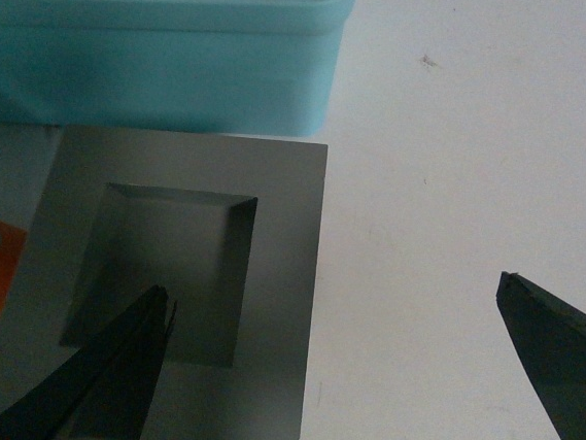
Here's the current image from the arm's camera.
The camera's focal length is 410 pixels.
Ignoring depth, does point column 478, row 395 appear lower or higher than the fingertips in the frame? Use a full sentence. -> Point column 478, row 395 is lower in the frame.
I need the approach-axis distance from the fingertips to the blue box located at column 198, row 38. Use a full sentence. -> The remaining forward travel before the fingers are even with the blue box is 0.085 meters.
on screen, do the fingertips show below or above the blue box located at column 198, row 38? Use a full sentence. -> The fingertips appear below the blue box located at column 198, row 38 in the picture.
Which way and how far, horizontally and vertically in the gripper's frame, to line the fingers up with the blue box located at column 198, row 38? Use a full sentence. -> The in-plane displacement from the gripper axis to the blue box located at column 198, row 38 amounts to 0.040 meters left and 0.045 meters up.
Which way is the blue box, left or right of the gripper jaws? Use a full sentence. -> With the gripper as reference, the blue box sits to the left.
